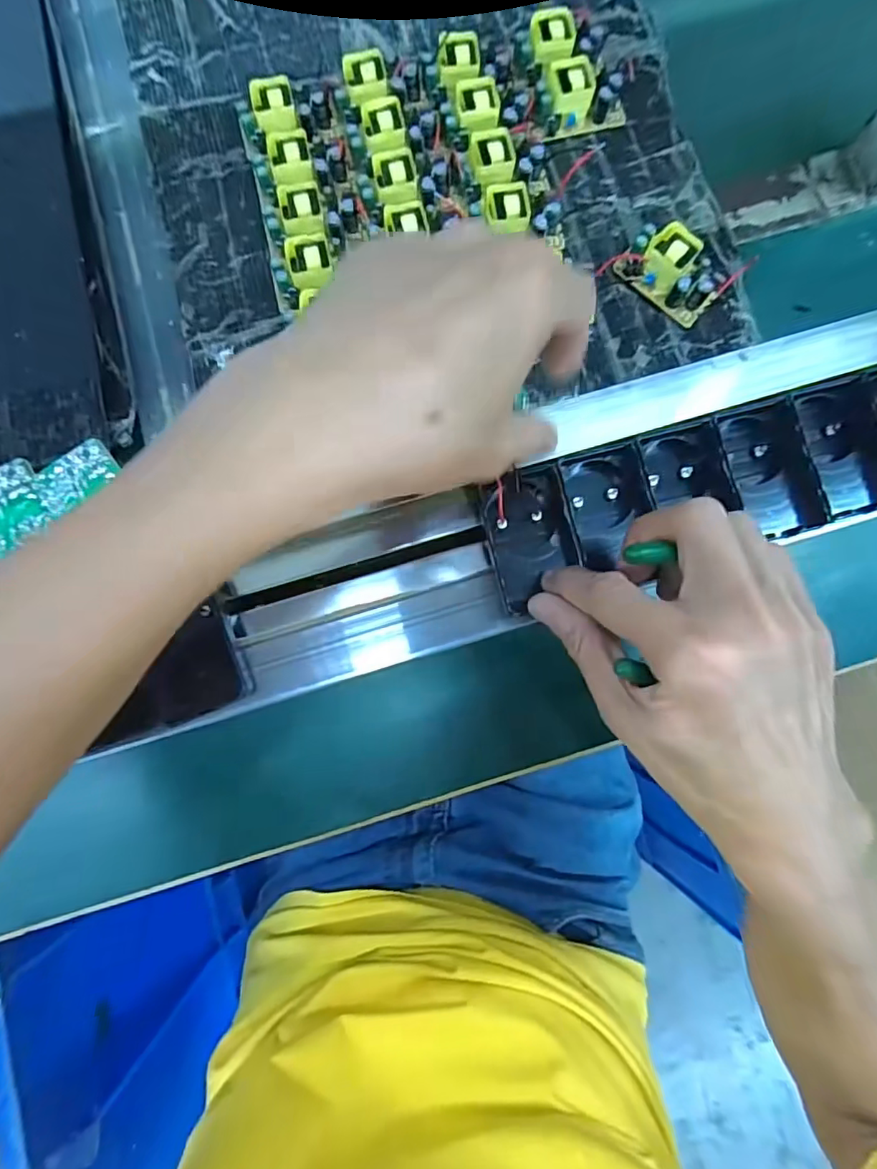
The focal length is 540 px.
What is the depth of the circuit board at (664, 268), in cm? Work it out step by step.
Edges: (638, 237), (712, 304)
Physical size ≈ 6.3 cm
Size in pixels = √((712 - 638)² + (304 - 237)²) = 100 px
Distance from the camera = focal length · physical size / size in pixels = 540 · 6.3 / 100 = 34.0 cm
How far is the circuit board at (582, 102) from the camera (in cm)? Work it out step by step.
Edges: (577, 56), (592, 132)
Physical size ≈ 5.2 cm
Size in pixels = √((592 - 577)² + (132 - 56)²) = 77 px
Distance from the camera = focal length · physical size / size in pixels = 540 · 5.2 / 77 = 36.5 cm
